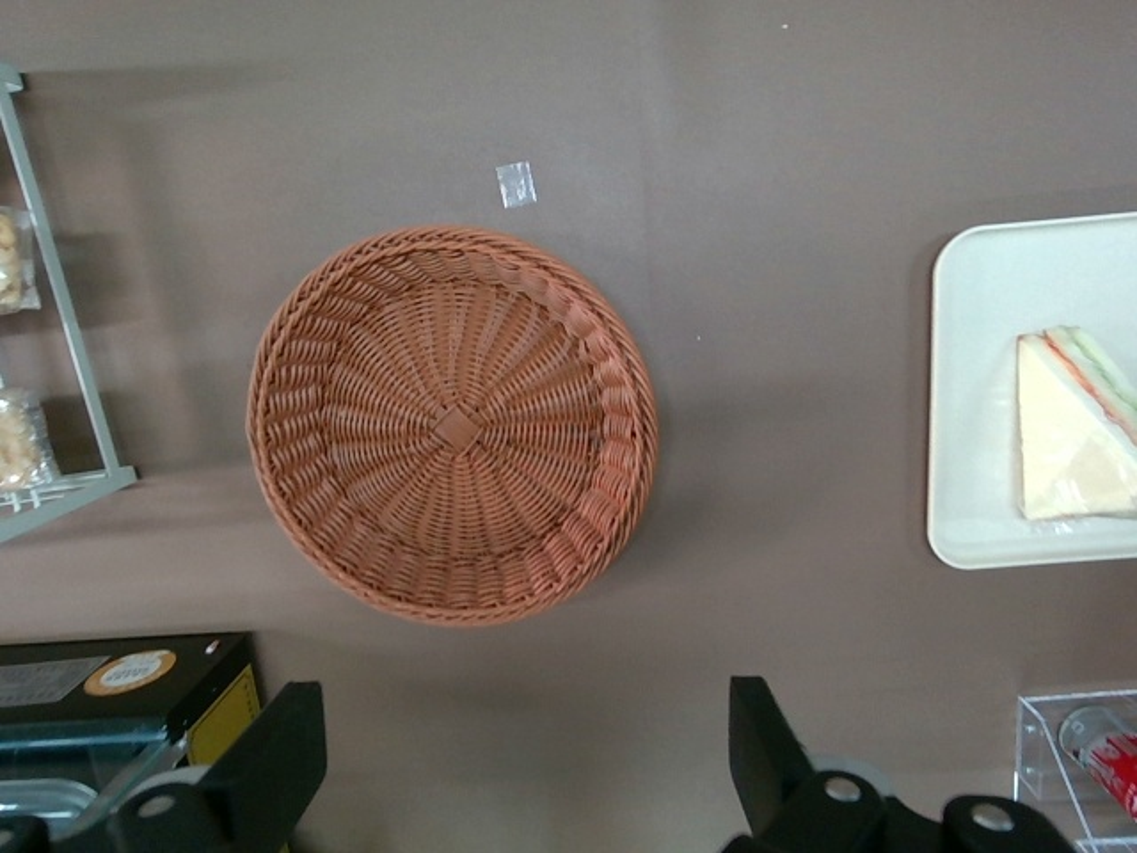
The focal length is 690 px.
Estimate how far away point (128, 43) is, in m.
0.495
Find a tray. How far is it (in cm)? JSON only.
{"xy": [1013, 279], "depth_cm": 50.4}
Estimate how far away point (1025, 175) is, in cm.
49.0
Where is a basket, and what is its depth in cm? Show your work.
Pixel: (455, 430)
Edge pixels: (247, 426), (656, 426)
Size in pixels = 656 - 247 = 409 px
Real size ≈ 29.1 cm
Depth = focal length × real size / size in pixels = 690 × 29.1 / 409 = 49.1 cm
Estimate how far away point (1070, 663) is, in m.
0.571
